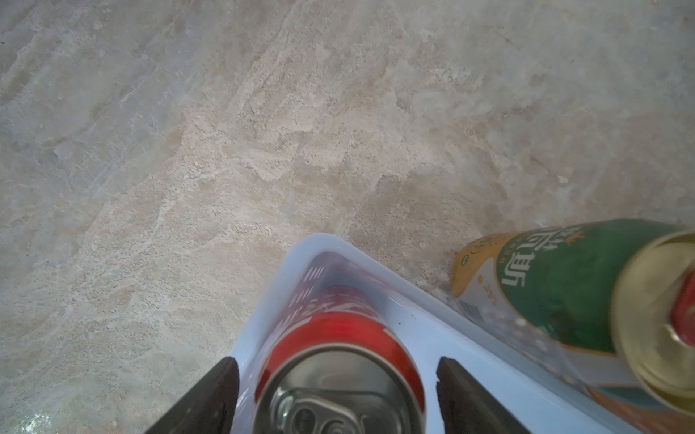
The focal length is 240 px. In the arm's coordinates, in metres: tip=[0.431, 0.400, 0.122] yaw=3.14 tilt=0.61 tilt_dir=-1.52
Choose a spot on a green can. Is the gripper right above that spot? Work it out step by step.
Green can: pixel (534, 282)
Where the gripper would land: (338, 369)
Offset right in the picture ≈ 0.083 m
Offset up in the picture ≈ 0.032 m
Picture right, in the arm's axes = (cos(yaw), sin(yaw)) = (cos(3.14), sin(3.14)) = (-1.000, 0.002)
Picture up, in the arm's axes = (-sin(yaw), cos(yaw)) = (-0.002, -1.000)
Move = offset right × picture right + offset up × picture up = 0.083 × (-1.000, 0.002) + 0.032 × (-0.002, -1.000) = (-0.083, -0.032) m
Goal = tip + move = (0.431, 0.400) + (-0.083, -0.032) = (0.348, 0.368) m
Distance to move = √((-0.083)² + (-0.032)²) = 0.089 m
Lined up (within 0.02 m)? 0.089 ≥ 0.02, so no
